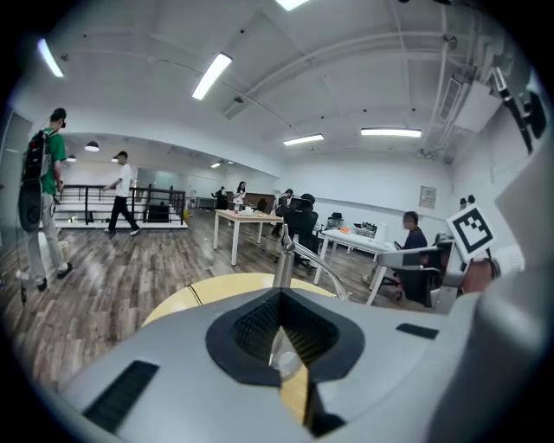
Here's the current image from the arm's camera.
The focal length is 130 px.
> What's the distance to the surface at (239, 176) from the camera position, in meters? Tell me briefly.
From the lens, the surface at (239, 176) is about 5.47 m away.
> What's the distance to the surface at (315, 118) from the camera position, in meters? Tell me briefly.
From the lens, the surface at (315, 118) is about 2.76 m away.
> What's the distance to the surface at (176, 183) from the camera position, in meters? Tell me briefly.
From the lens, the surface at (176, 183) is about 4.74 m away.
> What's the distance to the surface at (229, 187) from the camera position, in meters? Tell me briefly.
From the lens, the surface at (229, 187) is about 5.42 m away.
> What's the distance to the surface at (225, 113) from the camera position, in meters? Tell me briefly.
From the lens, the surface at (225, 113) is about 2.92 m away.
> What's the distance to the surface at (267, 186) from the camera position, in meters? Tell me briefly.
From the lens, the surface at (267, 186) is about 5.67 m away.
